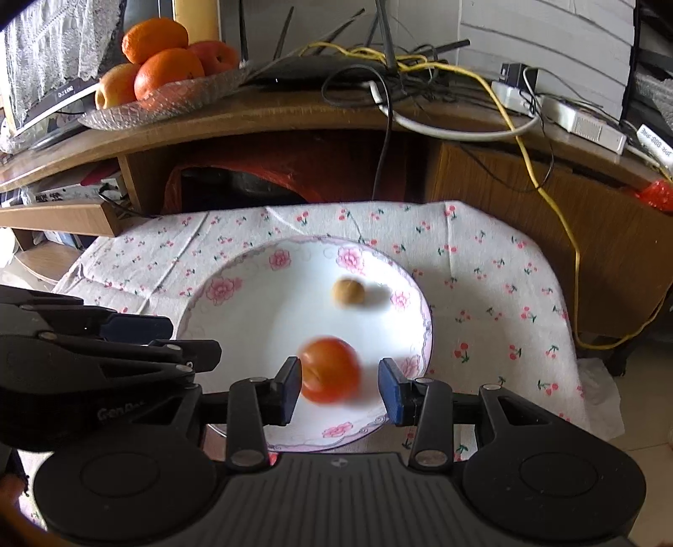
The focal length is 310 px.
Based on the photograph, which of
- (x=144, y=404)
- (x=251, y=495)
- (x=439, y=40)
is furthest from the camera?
(x=439, y=40)

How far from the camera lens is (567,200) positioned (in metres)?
0.269

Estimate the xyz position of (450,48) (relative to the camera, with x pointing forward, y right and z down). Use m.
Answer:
(0.383, 0.187, -0.409)

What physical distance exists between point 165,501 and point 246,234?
32.6 cm

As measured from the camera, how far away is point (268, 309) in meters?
0.257

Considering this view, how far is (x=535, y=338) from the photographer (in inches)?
8.86

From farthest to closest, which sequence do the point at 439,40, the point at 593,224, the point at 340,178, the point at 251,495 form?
the point at 439,40 → the point at 340,178 → the point at 593,224 → the point at 251,495

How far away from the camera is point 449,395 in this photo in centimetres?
8.6

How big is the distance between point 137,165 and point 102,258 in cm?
14.0

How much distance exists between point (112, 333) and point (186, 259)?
0.189 metres

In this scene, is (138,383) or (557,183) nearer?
(138,383)

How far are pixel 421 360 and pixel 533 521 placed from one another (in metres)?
0.156

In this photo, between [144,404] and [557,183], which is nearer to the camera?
[144,404]

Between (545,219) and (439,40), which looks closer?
(545,219)

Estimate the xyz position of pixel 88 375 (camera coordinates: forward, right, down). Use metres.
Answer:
(0.071, -0.077, 0.026)

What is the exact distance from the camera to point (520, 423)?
70 mm

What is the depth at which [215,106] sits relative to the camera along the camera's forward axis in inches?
11.78

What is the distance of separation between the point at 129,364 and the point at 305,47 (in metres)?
0.554

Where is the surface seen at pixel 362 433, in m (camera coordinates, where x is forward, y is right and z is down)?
(0.158, 0.013, 0.077)

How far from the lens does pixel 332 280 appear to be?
26.9cm

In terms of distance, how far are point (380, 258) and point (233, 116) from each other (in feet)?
0.678

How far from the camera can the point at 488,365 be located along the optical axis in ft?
0.709

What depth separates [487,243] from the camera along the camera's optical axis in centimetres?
28.6
